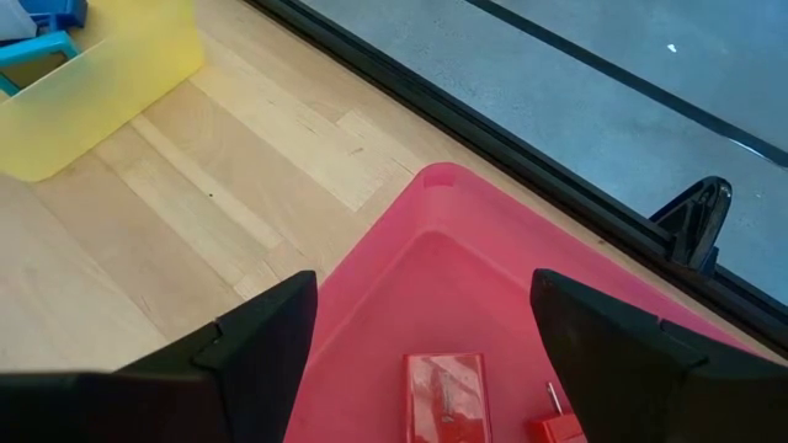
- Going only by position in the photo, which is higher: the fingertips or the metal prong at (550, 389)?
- In the photo, the fingertips appear higher than the metal prong at (550, 389).
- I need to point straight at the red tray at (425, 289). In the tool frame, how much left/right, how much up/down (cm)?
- The alignment correction needed for the red tray at (425, 289) in the end effector's frame is 1.1cm to the right and 8.0cm down.
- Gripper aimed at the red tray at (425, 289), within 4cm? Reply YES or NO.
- NO
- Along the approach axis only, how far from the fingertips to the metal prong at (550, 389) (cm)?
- Estimated 9.2cm.
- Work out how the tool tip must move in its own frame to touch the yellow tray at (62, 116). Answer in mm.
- The gripper should go 235mm to the left, 28mm up and 181mm forward.
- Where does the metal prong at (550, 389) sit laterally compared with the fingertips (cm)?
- Maybe 8.4cm to the right.
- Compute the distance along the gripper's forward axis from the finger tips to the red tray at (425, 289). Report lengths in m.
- 0.136m.
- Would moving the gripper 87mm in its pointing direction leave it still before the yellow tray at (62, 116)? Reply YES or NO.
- YES
